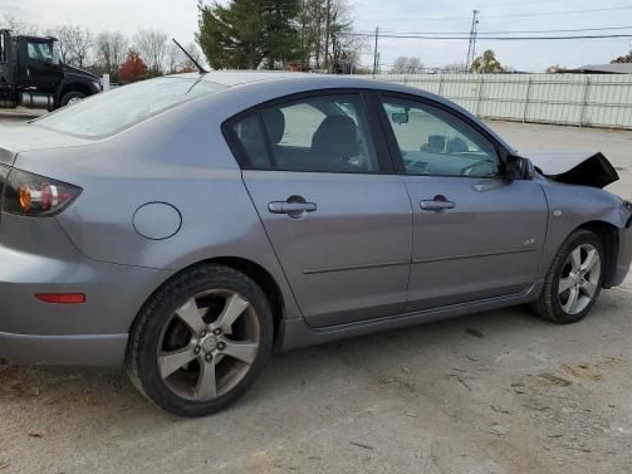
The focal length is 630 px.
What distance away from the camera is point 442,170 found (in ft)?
12.0

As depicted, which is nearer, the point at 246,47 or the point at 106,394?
the point at 106,394

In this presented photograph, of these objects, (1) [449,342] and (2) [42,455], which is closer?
(2) [42,455]

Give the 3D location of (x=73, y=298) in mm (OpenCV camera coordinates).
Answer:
(-955, 243, 2453)

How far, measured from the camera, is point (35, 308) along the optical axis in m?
2.43

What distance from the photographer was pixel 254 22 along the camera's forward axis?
4421 centimetres

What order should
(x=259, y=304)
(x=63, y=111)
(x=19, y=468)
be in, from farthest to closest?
(x=63, y=111) > (x=259, y=304) > (x=19, y=468)

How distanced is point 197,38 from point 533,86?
27.8 m

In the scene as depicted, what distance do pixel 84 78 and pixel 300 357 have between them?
18.9m

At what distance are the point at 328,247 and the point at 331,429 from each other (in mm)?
847

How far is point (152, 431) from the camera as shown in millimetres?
2746

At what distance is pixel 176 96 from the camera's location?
3175 millimetres

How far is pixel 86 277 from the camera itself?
2.45 m

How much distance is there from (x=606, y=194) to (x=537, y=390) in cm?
188

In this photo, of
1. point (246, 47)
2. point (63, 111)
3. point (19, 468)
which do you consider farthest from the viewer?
point (246, 47)

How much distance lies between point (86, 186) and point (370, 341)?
2.12m

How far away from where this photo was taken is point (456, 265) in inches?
144

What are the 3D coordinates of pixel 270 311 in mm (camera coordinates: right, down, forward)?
(-216, 353, 3007)

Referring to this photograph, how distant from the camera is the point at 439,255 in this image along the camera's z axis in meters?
3.55

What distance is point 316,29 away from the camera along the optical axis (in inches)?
2318

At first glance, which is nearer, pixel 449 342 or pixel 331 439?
pixel 331 439

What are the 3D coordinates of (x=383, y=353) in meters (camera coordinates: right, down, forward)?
(0.40, 0.69, 3.78)

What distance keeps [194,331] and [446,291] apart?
1.59 m
